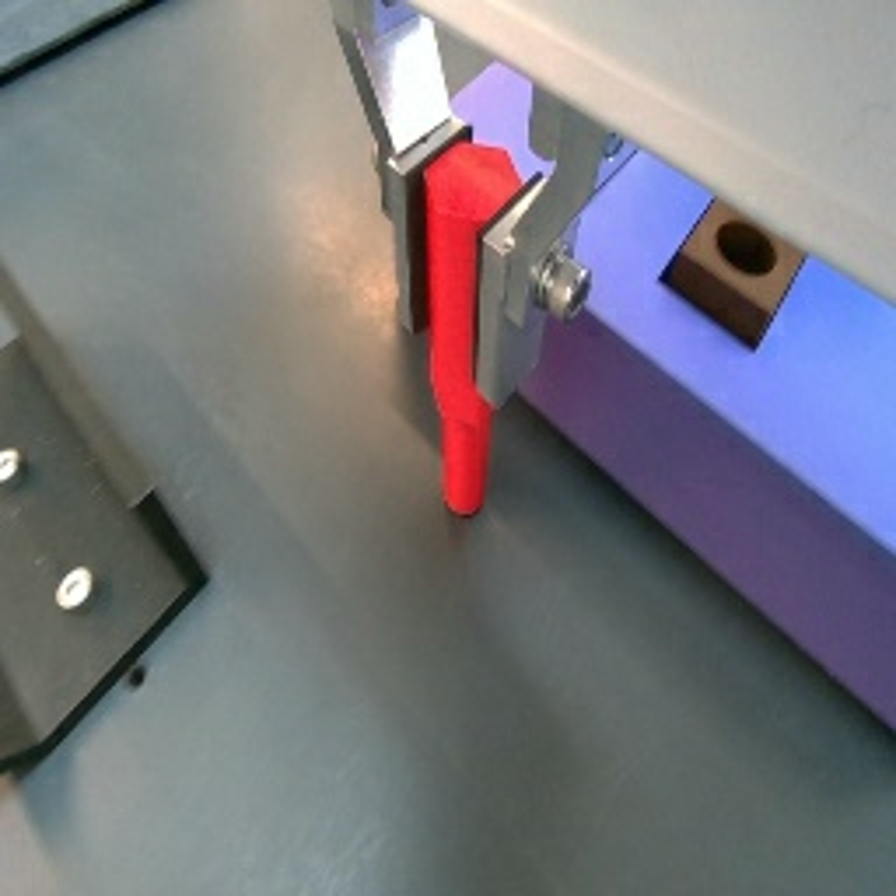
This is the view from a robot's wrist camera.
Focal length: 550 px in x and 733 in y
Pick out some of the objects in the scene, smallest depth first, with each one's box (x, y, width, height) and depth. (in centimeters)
- silver screw: [536, 245, 56, 77]; 11.5 cm
- purple block: [458, 66, 438, 662]; 15.0 cm
- brown block with hole: [662, 200, 143, 146]; 16.4 cm
- silver screw: [56, 567, 38, 45]; 17.3 cm
- black metal plate: [0, 340, 203, 430]; 18.9 cm

